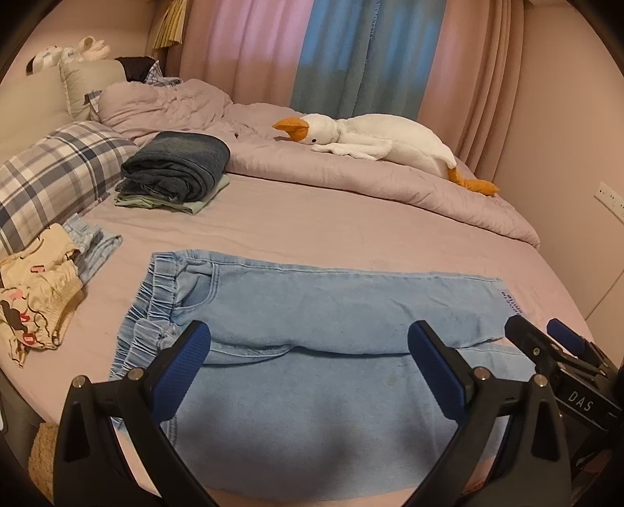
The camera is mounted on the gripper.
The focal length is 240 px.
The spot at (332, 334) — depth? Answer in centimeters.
25.1 cm

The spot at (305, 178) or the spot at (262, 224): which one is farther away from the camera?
The spot at (305, 178)

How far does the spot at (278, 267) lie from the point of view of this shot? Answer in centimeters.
34.7 cm

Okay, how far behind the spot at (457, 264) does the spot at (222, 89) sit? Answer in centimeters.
68.0 cm

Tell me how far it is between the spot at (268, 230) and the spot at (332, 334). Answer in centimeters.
25.2 cm

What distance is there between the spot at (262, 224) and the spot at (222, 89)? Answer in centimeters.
128.2 cm

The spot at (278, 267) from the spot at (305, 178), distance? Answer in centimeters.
35.3 cm

